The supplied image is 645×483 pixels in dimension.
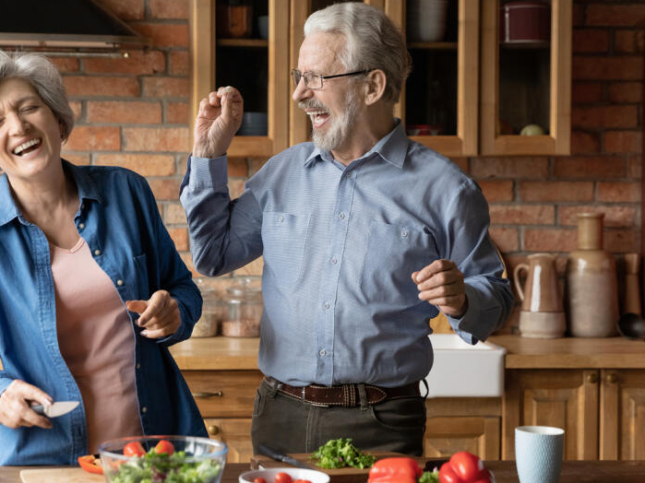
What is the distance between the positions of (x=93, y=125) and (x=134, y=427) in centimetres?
171

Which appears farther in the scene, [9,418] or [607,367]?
[607,367]

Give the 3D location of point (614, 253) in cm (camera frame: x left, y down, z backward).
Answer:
(-106, 5, -350)

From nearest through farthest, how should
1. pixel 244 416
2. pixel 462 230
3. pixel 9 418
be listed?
pixel 9 418 < pixel 462 230 < pixel 244 416

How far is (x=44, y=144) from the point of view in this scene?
177 centimetres

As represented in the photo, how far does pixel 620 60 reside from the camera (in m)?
3.46

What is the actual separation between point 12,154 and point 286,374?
696 mm

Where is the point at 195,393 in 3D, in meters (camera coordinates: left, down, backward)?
(0.38, 0.45, -2.79)

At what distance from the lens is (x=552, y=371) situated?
2.93 m

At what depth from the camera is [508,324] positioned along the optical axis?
3.45m

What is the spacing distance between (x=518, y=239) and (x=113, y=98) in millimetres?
1523

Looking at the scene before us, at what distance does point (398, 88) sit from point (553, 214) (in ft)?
5.28

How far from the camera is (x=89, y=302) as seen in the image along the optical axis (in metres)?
1.77

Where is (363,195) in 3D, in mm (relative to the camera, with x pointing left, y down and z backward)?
(-84, -95, -1981)

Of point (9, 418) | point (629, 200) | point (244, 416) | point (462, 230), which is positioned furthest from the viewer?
point (629, 200)

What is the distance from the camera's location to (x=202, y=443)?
1.28 m

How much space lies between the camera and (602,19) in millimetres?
3437

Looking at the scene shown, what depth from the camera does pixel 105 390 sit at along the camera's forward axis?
5.74 feet

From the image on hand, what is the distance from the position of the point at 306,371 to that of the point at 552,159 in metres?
1.84

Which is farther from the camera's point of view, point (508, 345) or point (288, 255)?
point (508, 345)

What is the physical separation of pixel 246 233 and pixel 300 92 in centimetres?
35

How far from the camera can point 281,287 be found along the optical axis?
198cm
